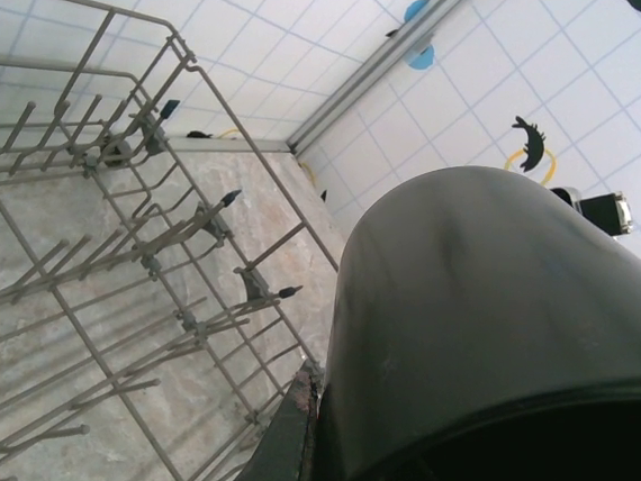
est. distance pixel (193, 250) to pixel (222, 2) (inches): 10
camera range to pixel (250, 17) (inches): 20
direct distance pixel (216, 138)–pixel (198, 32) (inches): 9
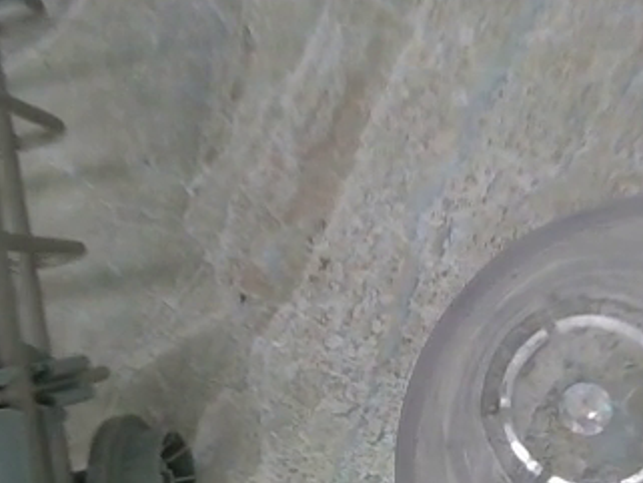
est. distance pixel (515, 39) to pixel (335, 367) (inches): 4
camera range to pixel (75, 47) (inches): 9
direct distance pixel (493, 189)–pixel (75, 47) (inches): 5
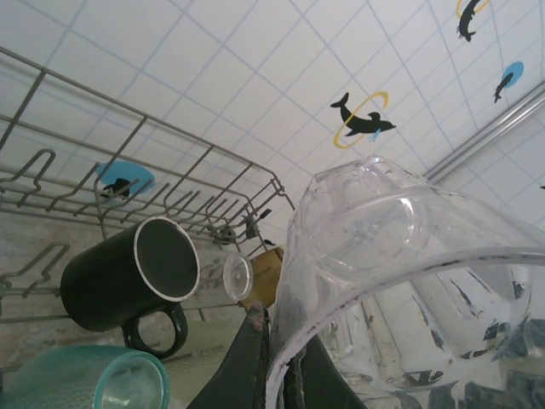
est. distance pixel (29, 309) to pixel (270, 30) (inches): 16
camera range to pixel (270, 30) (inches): 17
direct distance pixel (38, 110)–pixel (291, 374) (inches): 18
